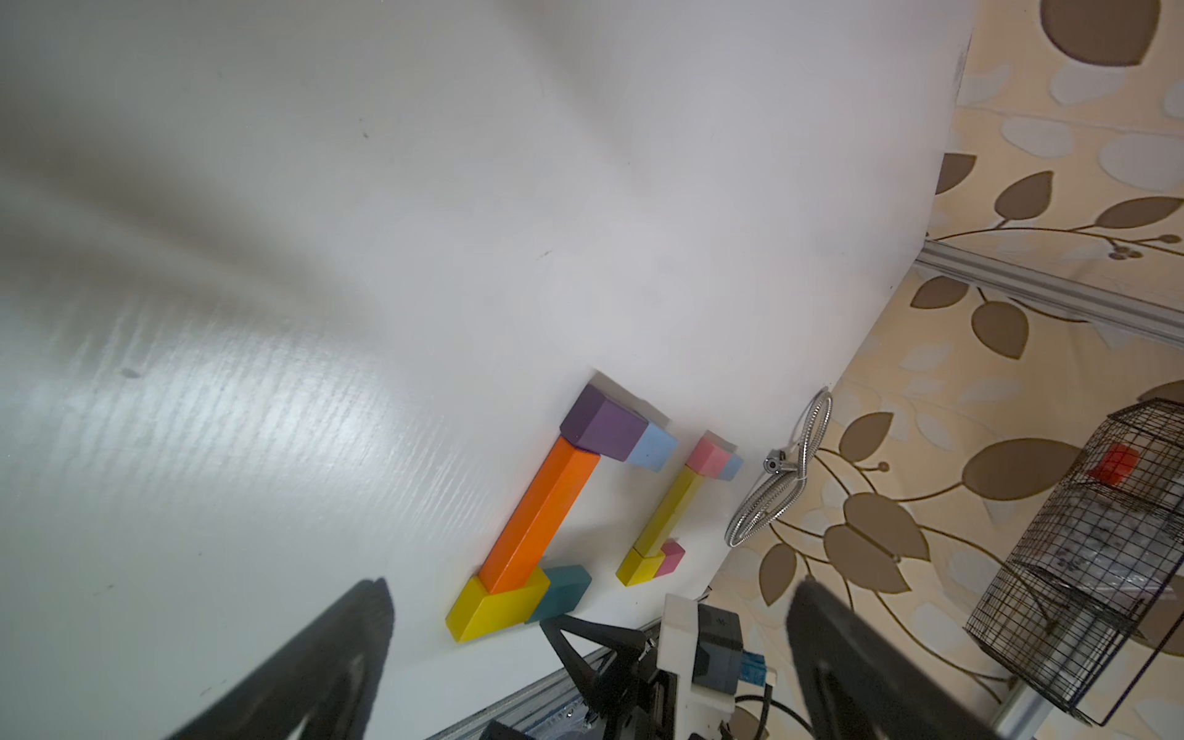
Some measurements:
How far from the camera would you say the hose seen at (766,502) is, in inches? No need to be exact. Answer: 25
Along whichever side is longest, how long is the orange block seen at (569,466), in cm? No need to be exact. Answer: 9
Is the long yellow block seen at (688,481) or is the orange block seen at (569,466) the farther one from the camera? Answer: long yellow block
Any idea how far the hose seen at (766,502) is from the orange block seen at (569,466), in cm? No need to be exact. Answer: 52
